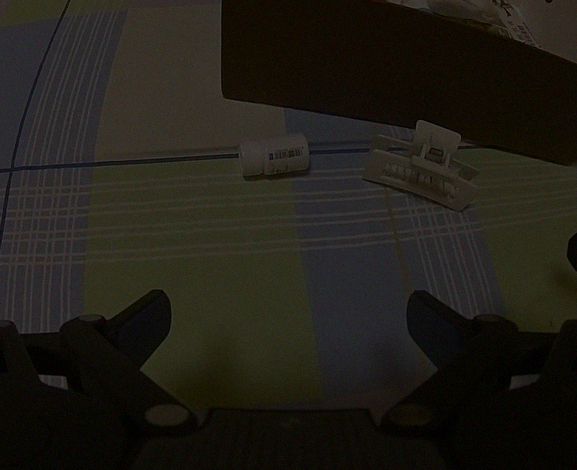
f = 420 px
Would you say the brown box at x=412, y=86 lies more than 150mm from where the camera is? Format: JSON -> {"value": true}
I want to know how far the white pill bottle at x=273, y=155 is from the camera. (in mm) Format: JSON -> {"value_mm": 281}
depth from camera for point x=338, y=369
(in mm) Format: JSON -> {"value_mm": 255}
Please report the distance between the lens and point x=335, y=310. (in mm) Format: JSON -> {"value_mm": 269}
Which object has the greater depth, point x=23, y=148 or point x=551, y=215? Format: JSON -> {"value": "point x=551, y=215"}
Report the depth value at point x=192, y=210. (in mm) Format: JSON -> {"value_mm": 282}
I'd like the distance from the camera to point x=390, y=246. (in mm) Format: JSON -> {"value_mm": 291}
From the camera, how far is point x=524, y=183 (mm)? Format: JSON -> {"value_mm": 329}
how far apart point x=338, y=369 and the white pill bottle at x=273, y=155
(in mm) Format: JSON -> {"value_mm": 148}
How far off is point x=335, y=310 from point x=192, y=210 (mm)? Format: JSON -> {"value_mm": 117}
